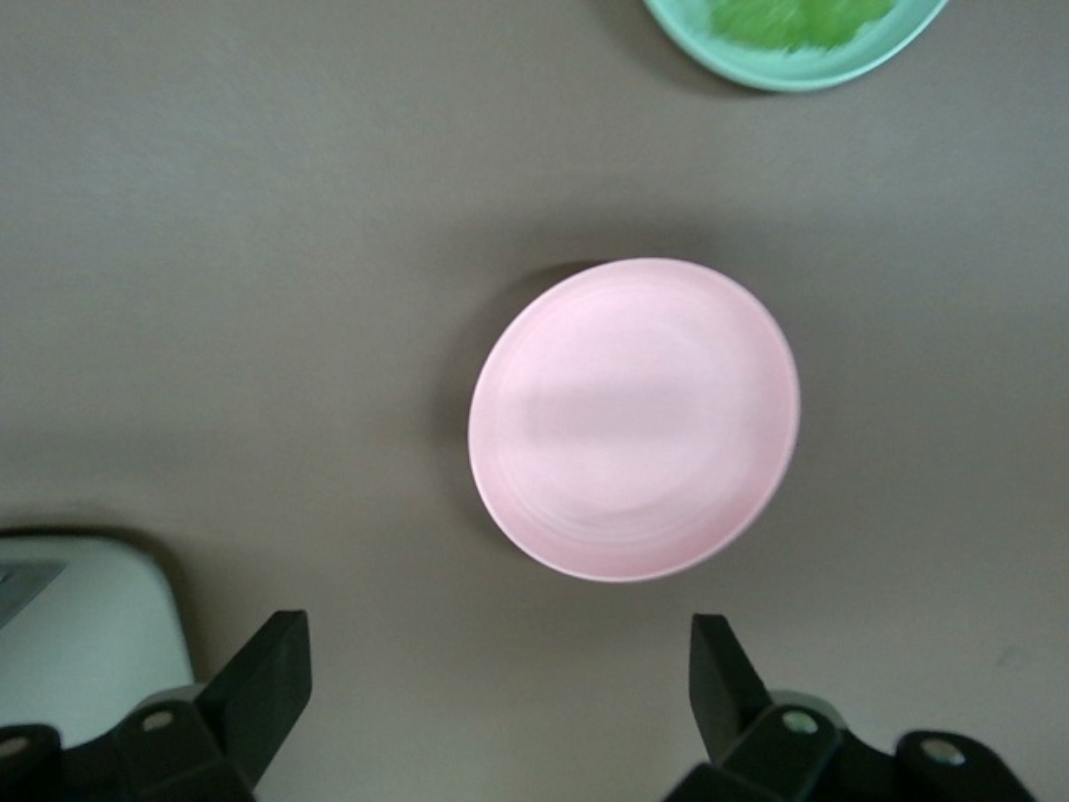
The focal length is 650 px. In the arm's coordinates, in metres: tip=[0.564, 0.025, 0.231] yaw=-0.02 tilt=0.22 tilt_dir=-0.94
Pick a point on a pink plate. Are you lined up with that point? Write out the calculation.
Pink plate: pixel (632, 426)
Going straight down, the gripper lands at: (470, 424)
Offset right in the image ~ 0.099 m
Offset up in the image ~ -0.014 m
Image right, in the arm's axes = (cos(yaw), sin(yaw)) = (cos(-0.02), sin(-0.02)) = (1.000, -0.020)
Image up, in the arm's axes = (-sin(yaw), cos(yaw)) = (0.020, 1.000)
Move = offset right * image right + offset up * image up = 0.099 * (1.000, -0.020) + (-0.014) * (0.020, 1.000) = (0.099, -0.016) m
Goal = tip + move = (0.564, 0.025) + (0.099, -0.016) = (0.663, 0.009) m
Length of the move = sqrt(0.099**2 + (-0.016)**2) = 0.100 m
Lined up (within 0.02 m)? 0.100 >= 0.02, so no
